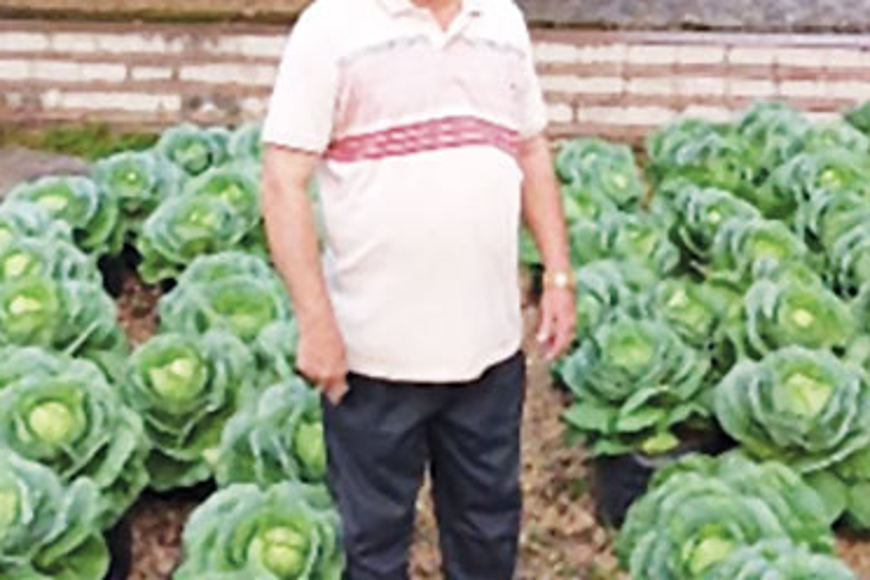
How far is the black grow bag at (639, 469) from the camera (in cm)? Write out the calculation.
Endpoints: (595, 517), (717, 427)
Actual size ≈ 35.8 cm
Apparent size = √((717 - 595)² + (517 - 427)²) = 152 px
Focal length ≈ 1490 px
Distance = focal length × actual size / apparent size = 1490 × 35.8 / 152 = 350.9 cm
